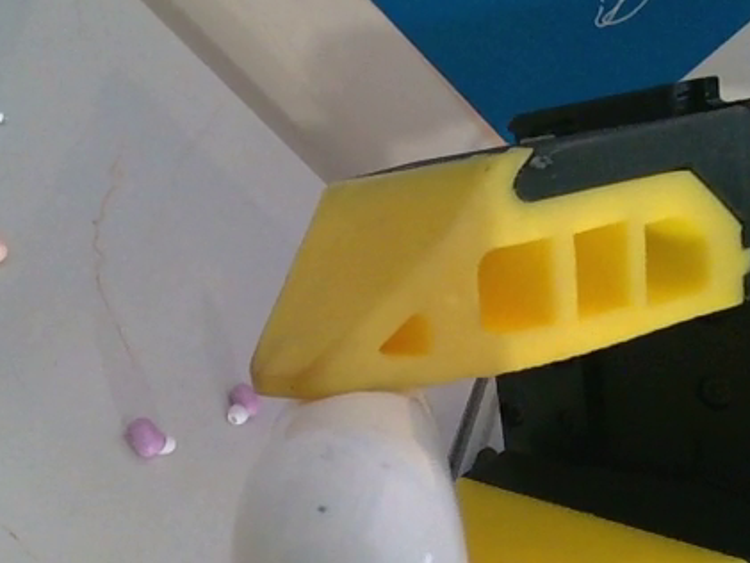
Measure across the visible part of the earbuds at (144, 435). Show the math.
Physical size: about 2.5 cm
Opposite edges: (131, 422), (164, 455)
Size in the image = sqrt((164 - 131)^2 + (455 - 422)^2) = 47 px
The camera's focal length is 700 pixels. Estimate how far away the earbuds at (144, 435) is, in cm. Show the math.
Depth = focal length * physical size / size in the image = 700 * 2.5 / 47 = 37.2 cm
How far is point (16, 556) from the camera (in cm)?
31.0
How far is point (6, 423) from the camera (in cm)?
34.0
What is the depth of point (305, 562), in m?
0.063
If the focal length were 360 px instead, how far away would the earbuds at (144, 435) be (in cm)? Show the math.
Depth = focal length * physical size / size in the image = 360 * 2.5 / 47 = 19.1 cm
